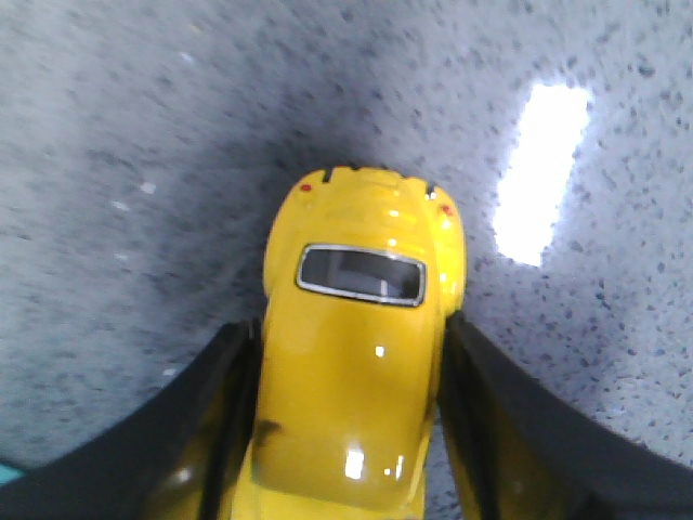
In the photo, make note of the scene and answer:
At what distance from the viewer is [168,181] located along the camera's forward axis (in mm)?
154

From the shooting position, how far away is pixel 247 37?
0.474 ft

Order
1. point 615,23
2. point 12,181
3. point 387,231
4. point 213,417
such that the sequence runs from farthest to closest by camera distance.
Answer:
point 12,181, point 615,23, point 387,231, point 213,417

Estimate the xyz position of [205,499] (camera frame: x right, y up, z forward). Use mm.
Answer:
(-22, -41, 84)

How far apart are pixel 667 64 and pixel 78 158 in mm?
161

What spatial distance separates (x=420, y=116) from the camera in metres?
0.143

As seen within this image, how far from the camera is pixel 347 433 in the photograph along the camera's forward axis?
0.101 metres

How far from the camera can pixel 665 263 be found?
5.56 inches

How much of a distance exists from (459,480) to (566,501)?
4.4cm

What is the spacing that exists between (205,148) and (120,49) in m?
0.036

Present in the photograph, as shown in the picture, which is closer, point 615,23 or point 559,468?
point 559,468

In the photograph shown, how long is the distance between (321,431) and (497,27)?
0.107 m

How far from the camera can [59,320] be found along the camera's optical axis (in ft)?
0.539

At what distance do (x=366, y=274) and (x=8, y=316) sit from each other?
0.412ft

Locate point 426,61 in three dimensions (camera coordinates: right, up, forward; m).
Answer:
(0.021, 0.046, 0.140)

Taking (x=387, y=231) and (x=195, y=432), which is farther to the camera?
(x=387, y=231)

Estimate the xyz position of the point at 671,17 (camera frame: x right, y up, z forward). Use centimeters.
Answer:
(8.0, 5.4, 13.2)

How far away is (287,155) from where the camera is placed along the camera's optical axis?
0.149 m

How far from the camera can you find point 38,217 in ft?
0.525

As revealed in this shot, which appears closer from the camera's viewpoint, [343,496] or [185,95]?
[343,496]

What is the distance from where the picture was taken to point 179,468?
2.75 inches

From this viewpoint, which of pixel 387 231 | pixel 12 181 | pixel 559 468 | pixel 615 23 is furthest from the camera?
pixel 12 181

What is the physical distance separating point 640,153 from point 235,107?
0.108m
